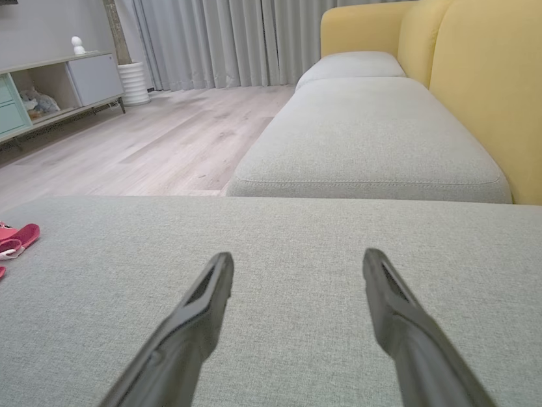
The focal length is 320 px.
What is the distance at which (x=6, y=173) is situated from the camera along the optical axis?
1976 millimetres

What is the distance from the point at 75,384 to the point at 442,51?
4.927 ft

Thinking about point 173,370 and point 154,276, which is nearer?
point 173,370

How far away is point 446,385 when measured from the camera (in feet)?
0.190

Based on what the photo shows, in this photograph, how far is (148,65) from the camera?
4013 millimetres

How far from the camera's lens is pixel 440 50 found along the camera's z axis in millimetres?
1285

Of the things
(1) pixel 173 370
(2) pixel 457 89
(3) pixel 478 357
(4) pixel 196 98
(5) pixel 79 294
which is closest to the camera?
(1) pixel 173 370

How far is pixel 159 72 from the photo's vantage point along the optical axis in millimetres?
4038

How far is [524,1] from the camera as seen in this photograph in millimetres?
650

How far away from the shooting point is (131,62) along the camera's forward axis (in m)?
3.406

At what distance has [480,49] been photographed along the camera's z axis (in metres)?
0.854

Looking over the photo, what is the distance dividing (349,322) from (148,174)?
162.7cm

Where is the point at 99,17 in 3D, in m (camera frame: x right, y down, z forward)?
(-1.587, -1.726, 3.228)

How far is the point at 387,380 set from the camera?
20.8 centimetres

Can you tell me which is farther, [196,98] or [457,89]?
[196,98]

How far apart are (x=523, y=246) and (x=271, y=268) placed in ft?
0.885

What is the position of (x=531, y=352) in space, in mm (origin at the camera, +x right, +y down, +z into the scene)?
(192, 109, 211)

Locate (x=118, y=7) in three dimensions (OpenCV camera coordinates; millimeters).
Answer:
(-1482, -1908, 3393)

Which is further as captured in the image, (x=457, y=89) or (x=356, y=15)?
(x=356, y=15)

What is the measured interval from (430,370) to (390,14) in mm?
2946

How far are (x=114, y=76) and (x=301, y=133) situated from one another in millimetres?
2762

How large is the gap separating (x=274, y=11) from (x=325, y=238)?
3691mm

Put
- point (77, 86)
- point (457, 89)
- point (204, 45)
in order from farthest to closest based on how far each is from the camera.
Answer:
point (204, 45) → point (77, 86) → point (457, 89)
